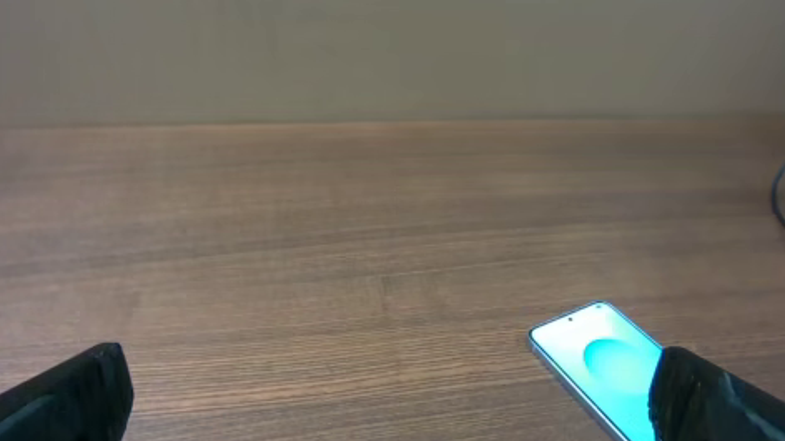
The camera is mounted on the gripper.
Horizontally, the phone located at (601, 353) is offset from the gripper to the right.
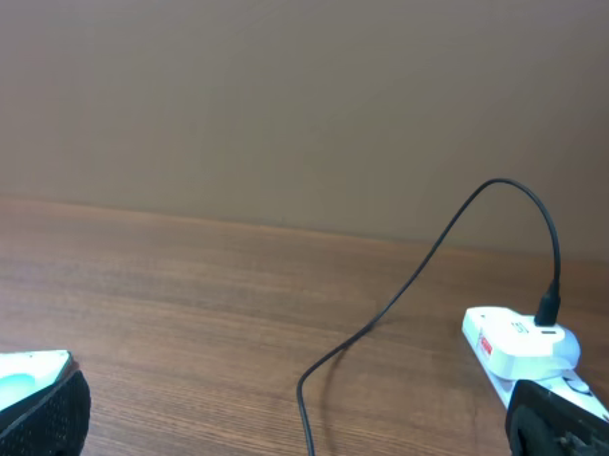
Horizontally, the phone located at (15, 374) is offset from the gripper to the left.
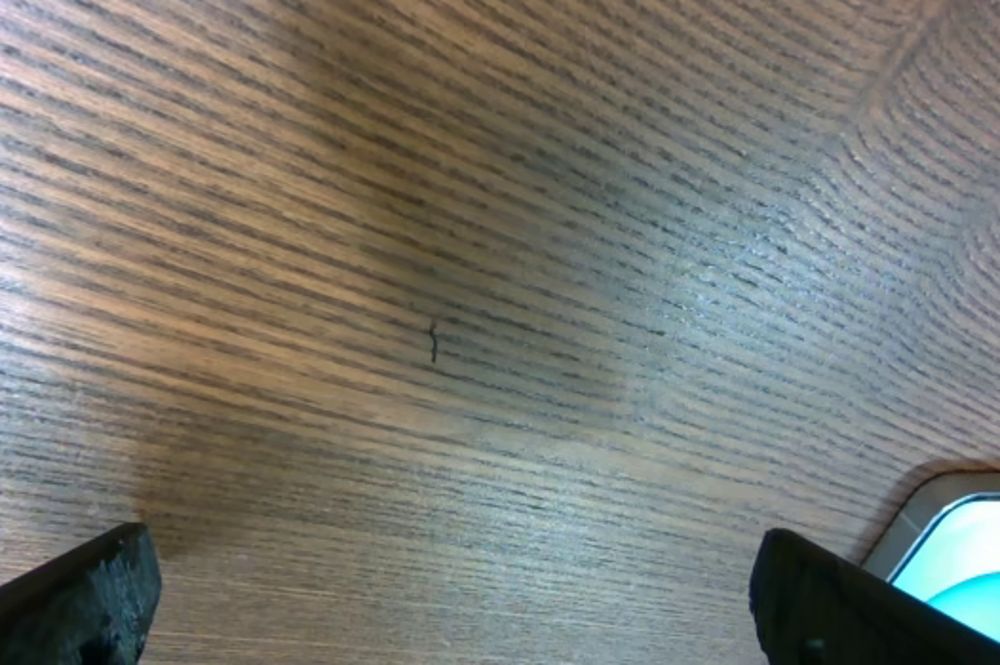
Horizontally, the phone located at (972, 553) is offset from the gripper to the right.
